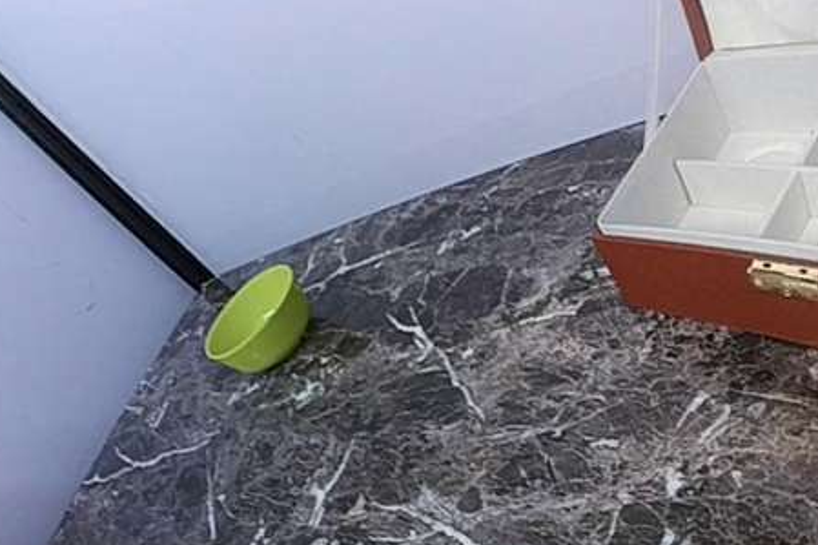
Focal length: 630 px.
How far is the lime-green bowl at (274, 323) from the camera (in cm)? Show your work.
Physical size ≈ 9.6 cm
Opposite edges: (223, 363), (299, 287)
Size in pixels = sqrt((299 - 223)^2 + (363 - 287)^2) = 107 px
Distance from the camera = focal length * physical size / size in pixels = 630 * 9.6 / 107 = 56.5 cm
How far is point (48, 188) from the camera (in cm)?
80.4
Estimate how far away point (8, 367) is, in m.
0.736
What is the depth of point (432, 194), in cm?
60.5
